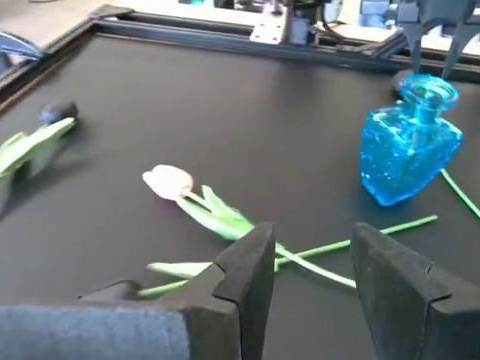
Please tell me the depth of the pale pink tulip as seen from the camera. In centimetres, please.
31.7
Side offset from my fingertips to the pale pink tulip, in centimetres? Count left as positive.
12.6
